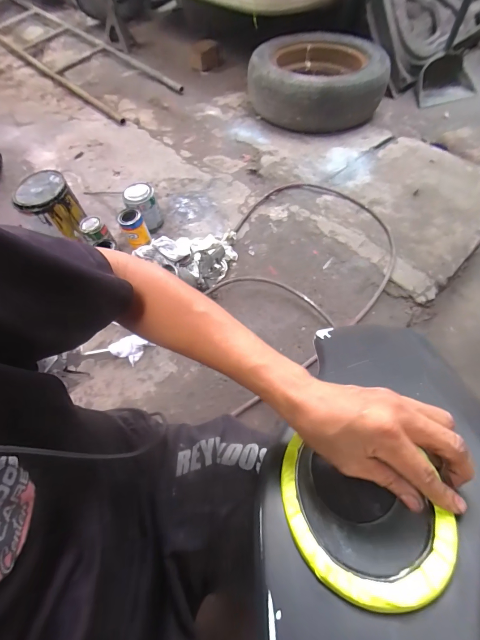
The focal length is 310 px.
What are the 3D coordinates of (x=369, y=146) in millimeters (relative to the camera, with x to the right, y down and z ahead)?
(517, -693, 1216)

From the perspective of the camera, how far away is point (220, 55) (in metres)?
1.67

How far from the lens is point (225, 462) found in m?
0.36

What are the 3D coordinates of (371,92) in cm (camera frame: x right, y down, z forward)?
(51.7, -89.4, 120.1)

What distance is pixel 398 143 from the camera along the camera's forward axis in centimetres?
118.8

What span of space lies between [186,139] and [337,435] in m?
1.42

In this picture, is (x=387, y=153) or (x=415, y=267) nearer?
(x=415, y=267)

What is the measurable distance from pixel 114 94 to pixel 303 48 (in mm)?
952

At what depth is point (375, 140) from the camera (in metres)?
1.24

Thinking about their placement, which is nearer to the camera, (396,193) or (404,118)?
(396,193)

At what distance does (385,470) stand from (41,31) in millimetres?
2938

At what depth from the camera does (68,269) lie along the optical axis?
9.36 inches

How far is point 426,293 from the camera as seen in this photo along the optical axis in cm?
86.5

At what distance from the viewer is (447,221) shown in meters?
0.97

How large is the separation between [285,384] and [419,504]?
142 millimetres

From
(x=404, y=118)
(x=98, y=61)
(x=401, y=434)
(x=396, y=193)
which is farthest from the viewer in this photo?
(x=98, y=61)

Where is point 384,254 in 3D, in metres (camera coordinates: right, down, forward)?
(0.443, -0.199, 0.932)

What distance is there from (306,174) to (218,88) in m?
0.85

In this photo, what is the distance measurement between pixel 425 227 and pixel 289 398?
0.95 meters

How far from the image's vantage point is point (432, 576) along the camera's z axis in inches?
8.23

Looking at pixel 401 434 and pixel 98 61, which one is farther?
pixel 98 61

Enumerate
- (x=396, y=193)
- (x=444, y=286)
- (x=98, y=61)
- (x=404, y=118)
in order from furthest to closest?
(x=98, y=61) > (x=404, y=118) > (x=396, y=193) > (x=444, y=286)

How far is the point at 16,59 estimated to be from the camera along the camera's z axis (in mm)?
1862
